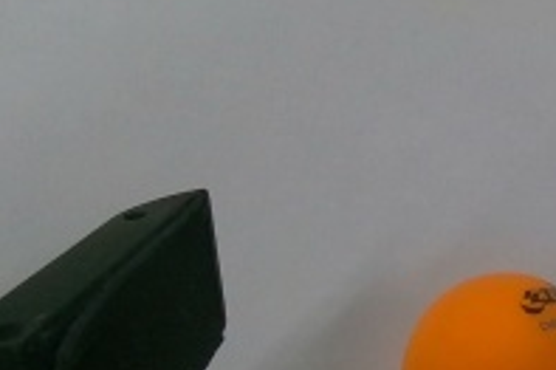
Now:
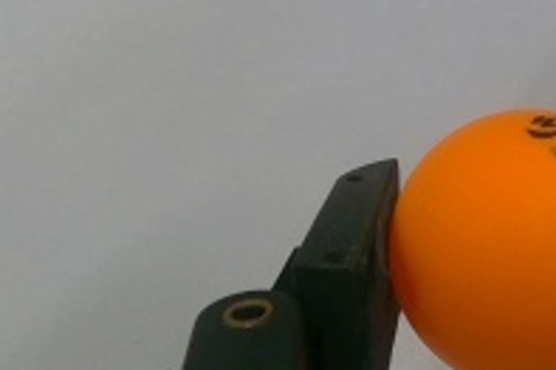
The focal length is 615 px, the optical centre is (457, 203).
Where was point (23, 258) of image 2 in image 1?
out of view
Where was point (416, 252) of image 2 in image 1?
moved
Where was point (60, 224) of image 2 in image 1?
out of view
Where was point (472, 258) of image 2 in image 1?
moved
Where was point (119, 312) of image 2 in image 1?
out of view
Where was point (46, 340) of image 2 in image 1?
out of view
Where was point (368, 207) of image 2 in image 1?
on the gripper
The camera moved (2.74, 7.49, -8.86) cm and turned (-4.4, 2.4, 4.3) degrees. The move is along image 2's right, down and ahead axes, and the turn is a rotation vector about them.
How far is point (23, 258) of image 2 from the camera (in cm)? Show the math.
In image 1: out of view, so can't triangulate
Estimated depth ≈ 17.9 cm
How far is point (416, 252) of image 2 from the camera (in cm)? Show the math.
In image 1: it moved, so can't triangulate
Estimated depth ≈ 8.5 cm
